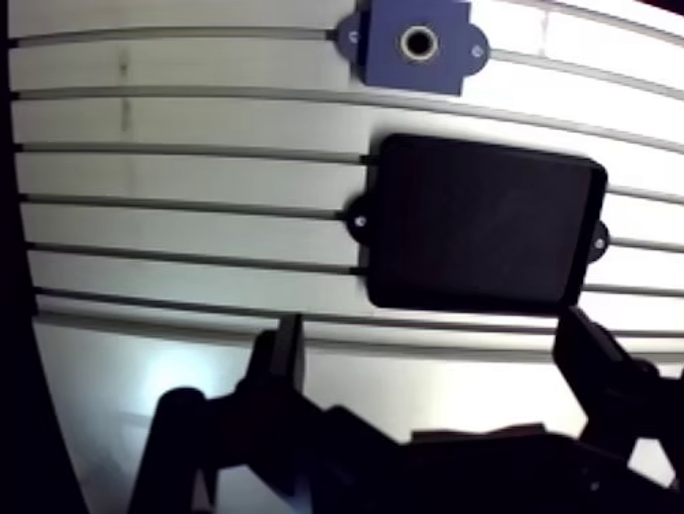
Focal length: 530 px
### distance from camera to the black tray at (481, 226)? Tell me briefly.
Roughly 43.8cm.

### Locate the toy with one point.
No toy in view, so I can't say.

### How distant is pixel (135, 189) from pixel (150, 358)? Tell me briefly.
Estimated: 16.9cm.

